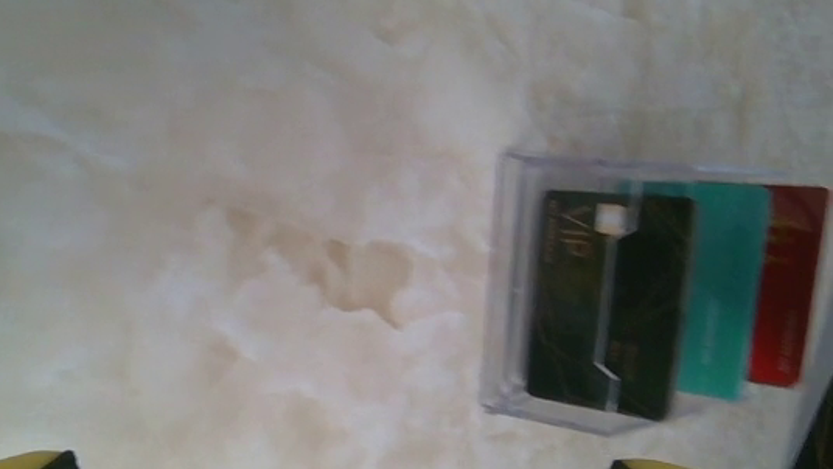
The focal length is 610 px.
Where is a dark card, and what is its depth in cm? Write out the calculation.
Position in the image: (608, 289)
Edges: (598, 407), (619, 196)
Span in the image = √((619 − 598)² + (407 − 196)²) = 212 px
Physical span ≈ 8.3 cm
Distance from the camera = focal length × physical span / span in the image = 610 × 8.3 / 212 = 23.9 cm
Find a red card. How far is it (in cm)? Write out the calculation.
Position in the image: (794, 222)
Edges: (777, 386), (800, 187)
Span in the image = √((800 − 777)² + (386 − 187)²) = 200 px
Physical span ≈ 8.5 cm
Distance from the camera = focal length × physical span / span in the image = 610 × 8.5 / 200 = 25.9 cm
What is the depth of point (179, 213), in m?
0.157
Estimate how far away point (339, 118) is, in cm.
18.5
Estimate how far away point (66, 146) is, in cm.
13.8
